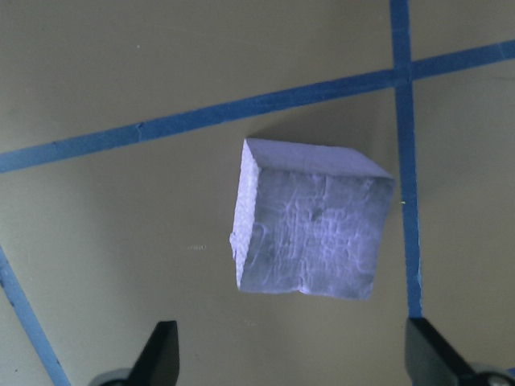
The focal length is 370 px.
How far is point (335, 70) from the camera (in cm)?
19.6
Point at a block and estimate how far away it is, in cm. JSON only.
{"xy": [314, 203], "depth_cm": 15.4}
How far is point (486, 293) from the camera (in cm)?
25.6
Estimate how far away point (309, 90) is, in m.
0.198
